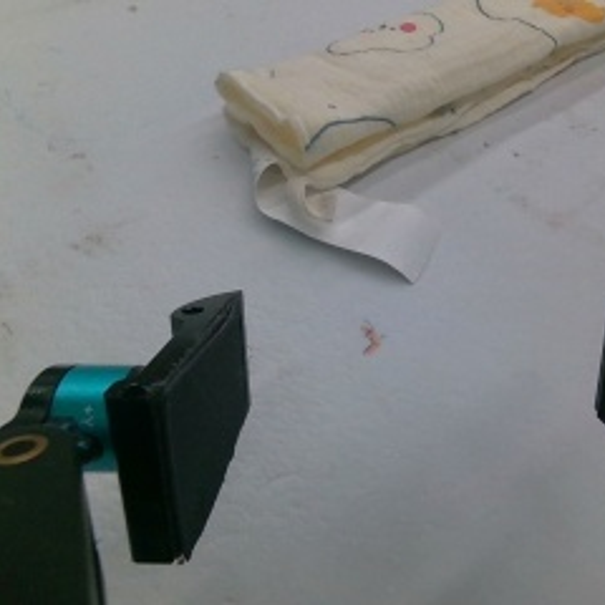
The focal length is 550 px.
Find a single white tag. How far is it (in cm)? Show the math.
Pixel: (366, 225)
Endpoints: (252, 174), (433, 252)
Span in the image = √((433 − 252)² + (252 − 174)²) = 197 px
Real span ≈ 7.3 cm
Depth = focal length × real span ÷ span in the image = 550 × 7.3 ÷ 197 = 20.4 cm
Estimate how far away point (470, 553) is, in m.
0.136
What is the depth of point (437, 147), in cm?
24.3
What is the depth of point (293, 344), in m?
0.173
